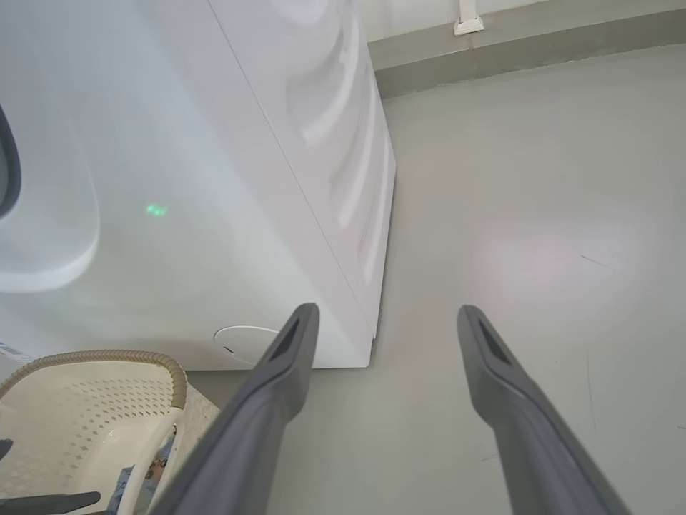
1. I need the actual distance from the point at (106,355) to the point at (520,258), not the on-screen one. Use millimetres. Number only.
487
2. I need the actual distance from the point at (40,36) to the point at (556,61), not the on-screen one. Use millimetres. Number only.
889
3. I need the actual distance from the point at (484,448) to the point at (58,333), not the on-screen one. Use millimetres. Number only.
484
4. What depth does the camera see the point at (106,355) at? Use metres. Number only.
0.386
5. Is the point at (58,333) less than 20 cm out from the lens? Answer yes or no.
No
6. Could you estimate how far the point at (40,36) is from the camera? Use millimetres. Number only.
167
